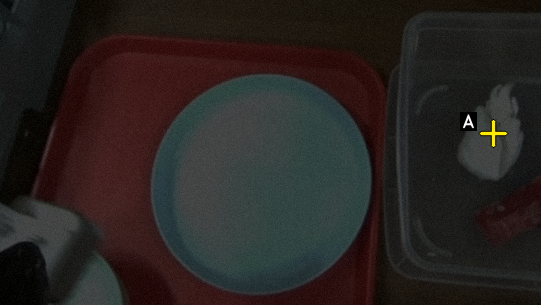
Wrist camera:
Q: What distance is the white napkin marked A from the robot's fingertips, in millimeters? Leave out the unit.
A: 357
